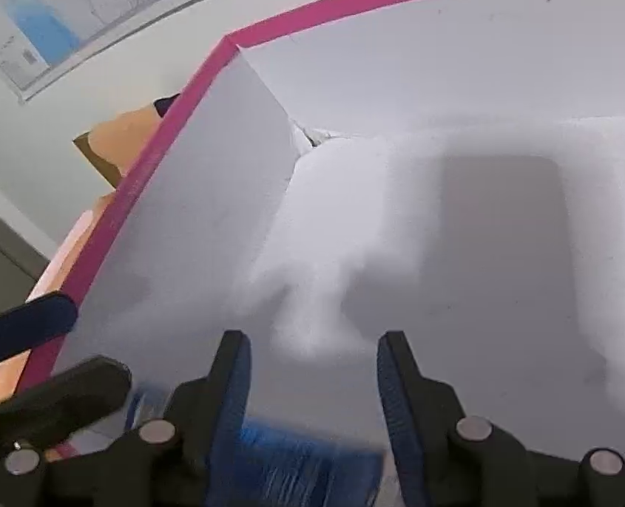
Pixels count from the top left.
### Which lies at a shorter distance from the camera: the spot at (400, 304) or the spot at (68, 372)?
spot at (68, 372)

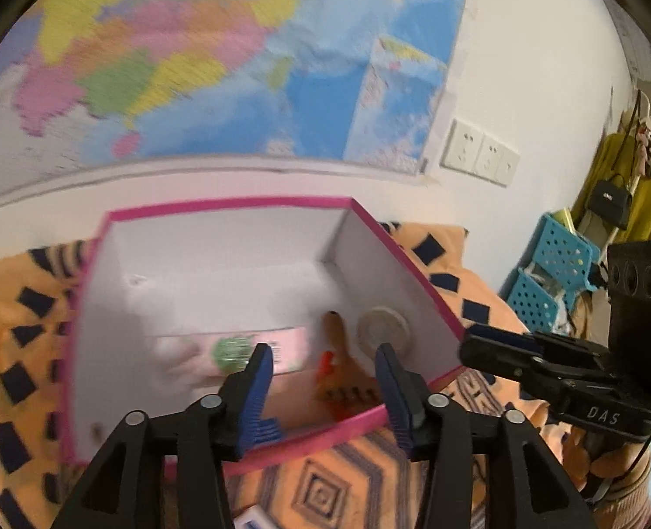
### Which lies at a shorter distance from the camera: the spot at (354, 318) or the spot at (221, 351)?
spot at (221, 351)

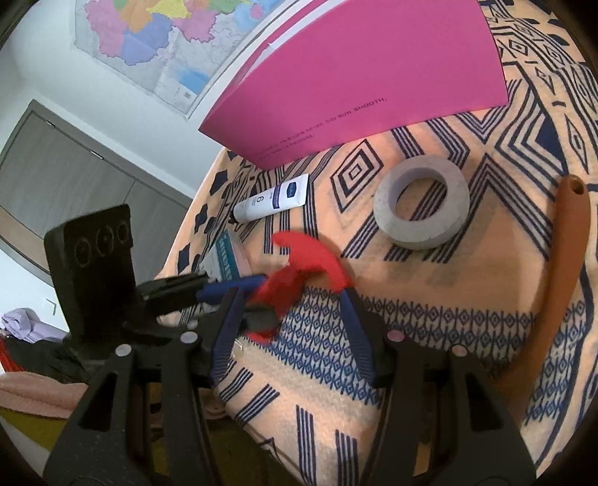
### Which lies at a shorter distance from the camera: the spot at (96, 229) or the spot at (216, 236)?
spot at (96, 229)

